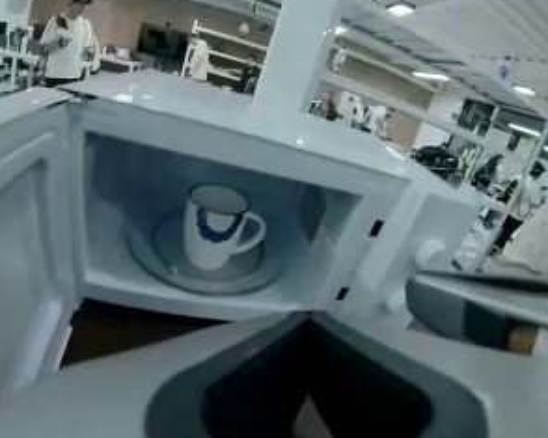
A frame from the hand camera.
Comparing the spot at <442, 27> with the spot at <245, 163>, the object at greater depth is the spot at <442, 27>.
From the viewpoint of this photo, the spot at <453, 241> is 28.6 cm away.
The camera's distance to the spot at <299, 273> comes out to 39.6 cm.
